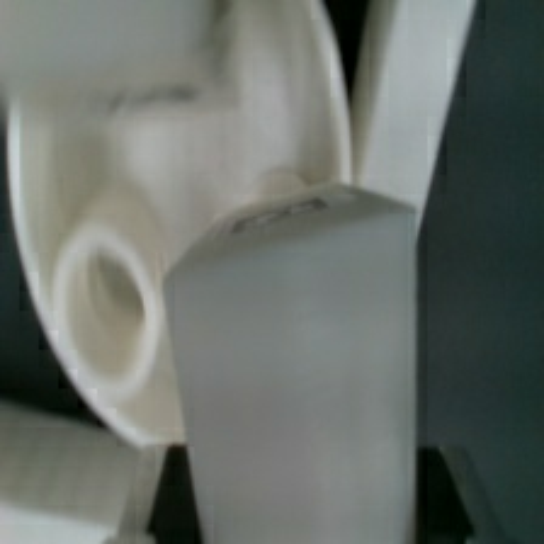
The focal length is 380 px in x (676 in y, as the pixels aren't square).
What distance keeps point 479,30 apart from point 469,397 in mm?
89

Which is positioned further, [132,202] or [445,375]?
[445,375]

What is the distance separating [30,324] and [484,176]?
185mm

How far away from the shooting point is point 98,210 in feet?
0.41

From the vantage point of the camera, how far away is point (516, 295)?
6.33 inches

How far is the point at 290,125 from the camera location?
0.444 ft

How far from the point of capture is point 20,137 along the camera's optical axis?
11.1 centimetres

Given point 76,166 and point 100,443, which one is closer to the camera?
point 76,166

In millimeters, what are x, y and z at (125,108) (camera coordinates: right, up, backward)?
(-53, 31, -135)

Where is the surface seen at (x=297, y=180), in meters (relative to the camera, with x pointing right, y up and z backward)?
(0.008, 0.018, -0.139)

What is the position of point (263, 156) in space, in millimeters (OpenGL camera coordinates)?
(-4, 23, -139)

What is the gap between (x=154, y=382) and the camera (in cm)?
14.9

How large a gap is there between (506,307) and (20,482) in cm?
20.0

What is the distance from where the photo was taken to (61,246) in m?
0.12

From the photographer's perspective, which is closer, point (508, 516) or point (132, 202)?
point (132, 202)

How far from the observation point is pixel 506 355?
0.550 ft

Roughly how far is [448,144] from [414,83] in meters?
0.04

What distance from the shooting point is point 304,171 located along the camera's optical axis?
0.14 meters

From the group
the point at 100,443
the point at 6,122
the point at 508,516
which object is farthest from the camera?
the point at 508,516

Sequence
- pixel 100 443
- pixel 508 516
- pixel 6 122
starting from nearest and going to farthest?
pixel 6 122
pixel 100 443
pixel 508 516

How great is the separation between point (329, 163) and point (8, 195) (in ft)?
0.40

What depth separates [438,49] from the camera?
0.11 metres

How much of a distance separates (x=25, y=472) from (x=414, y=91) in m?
0.16
